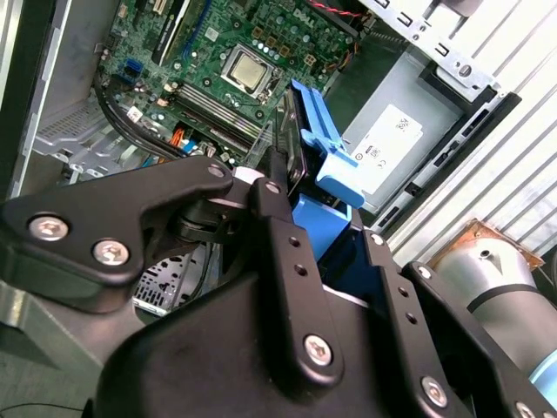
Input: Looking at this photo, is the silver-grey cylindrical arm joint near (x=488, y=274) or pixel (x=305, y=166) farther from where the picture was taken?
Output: The silver-grey cylindrical arm joint near (x=488, y=274).
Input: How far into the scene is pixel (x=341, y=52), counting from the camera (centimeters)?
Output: Roughly 40.2 centimeters.
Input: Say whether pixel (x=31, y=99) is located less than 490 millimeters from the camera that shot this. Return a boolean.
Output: True
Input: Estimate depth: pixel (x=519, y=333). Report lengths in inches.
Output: Roughly 17.2 inches.
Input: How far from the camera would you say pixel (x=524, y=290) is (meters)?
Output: Roughly 0.472 meters.
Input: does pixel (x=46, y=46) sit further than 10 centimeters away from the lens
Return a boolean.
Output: True
